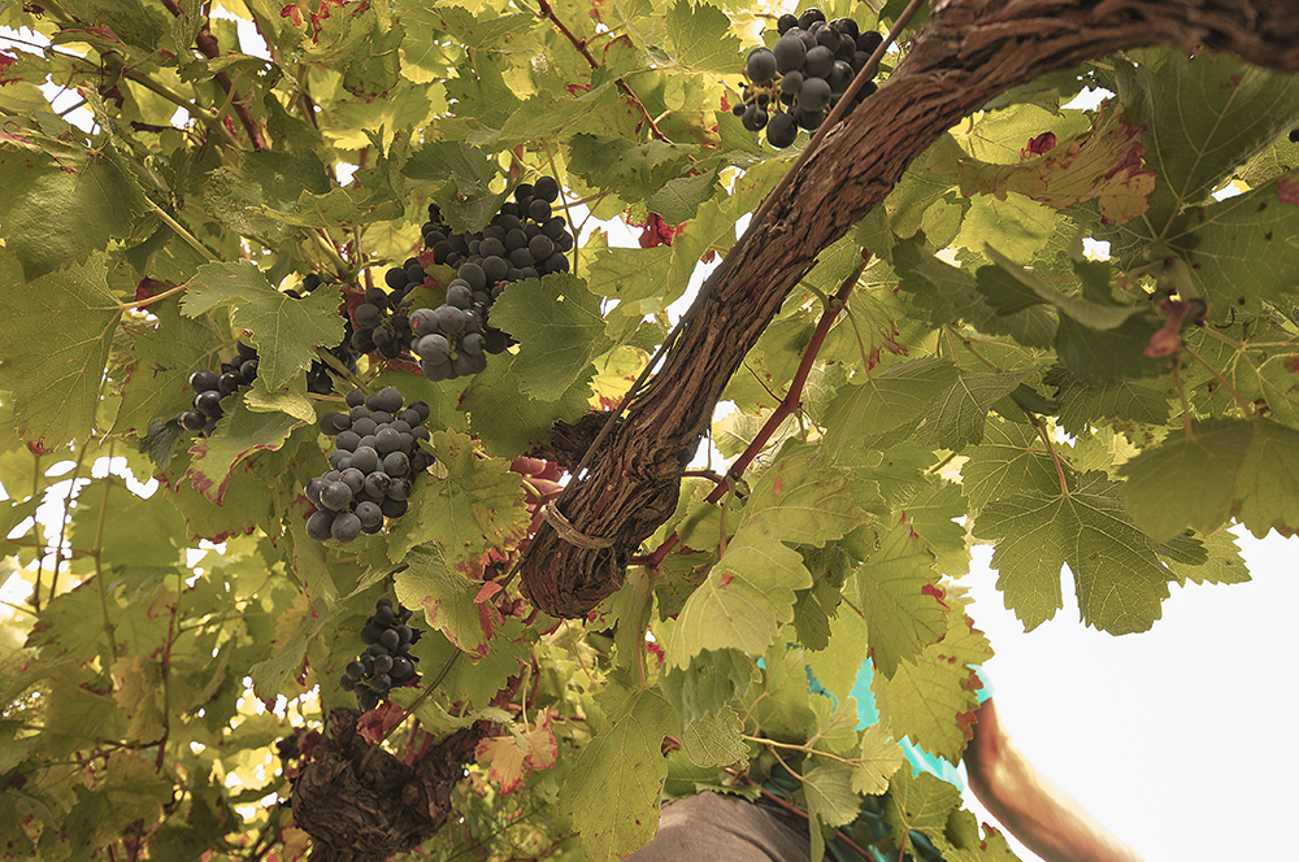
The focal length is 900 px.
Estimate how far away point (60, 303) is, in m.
0.651
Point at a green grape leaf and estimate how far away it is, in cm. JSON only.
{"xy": [764, 558], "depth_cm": 51.5}
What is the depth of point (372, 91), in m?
0.779
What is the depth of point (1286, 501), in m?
0.417
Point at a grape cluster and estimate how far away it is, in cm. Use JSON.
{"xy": [485, 278], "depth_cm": 63.8}
